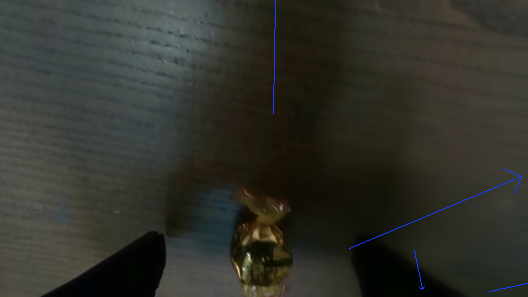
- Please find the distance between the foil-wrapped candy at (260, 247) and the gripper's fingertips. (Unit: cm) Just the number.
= 0.8
